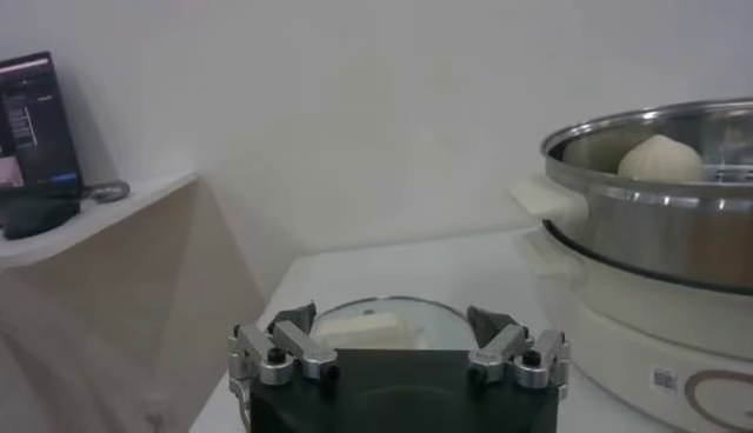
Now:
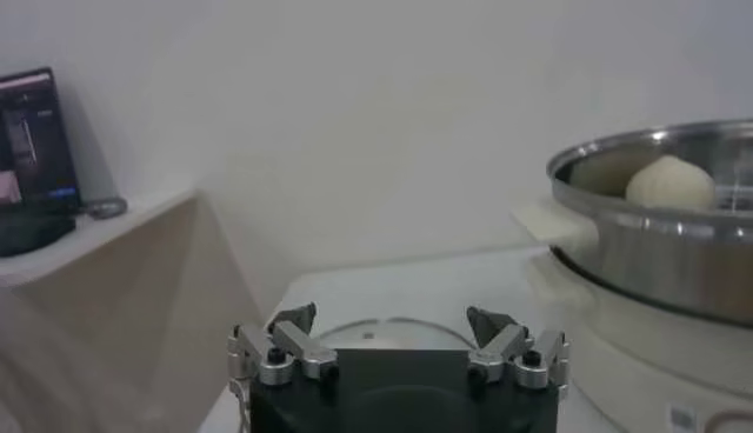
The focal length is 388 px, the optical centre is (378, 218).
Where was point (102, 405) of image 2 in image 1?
[108, 386]
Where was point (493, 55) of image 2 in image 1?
[490, 38]
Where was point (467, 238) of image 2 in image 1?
[464, 219]
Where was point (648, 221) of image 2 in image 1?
[638, 194]
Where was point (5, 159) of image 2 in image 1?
[6, 144]
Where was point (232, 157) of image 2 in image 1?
[232, 140]
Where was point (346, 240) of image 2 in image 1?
[345, 222]
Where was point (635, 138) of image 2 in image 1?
[627, 118]
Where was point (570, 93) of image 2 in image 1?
[565, 75]
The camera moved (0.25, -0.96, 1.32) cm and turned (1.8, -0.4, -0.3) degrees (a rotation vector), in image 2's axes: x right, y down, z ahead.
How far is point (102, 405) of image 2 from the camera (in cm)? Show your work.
Same point in image 1: (108, 386)
Lens distortion: small
With the camera's turn undone = (108, 386) rotated by (-1.8, 0.4, 0.3) degrees = (107, 398)
Shift in y = 398 - 405 = -7 px, too small to triangulate
Depth by eye ≈ 101.5 cm
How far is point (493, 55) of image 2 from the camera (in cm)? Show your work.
Same point in image 1: (490, 38)
Lens distortion: small
With the camera's turn undone = (490, 38) rotated by (-1.8, 0.4, 0.3) degrees = (492, 53)
Shift in y = 53 - 55 = -2 px, too small to triangulate
Depth by eye ≈ 61.5 cm
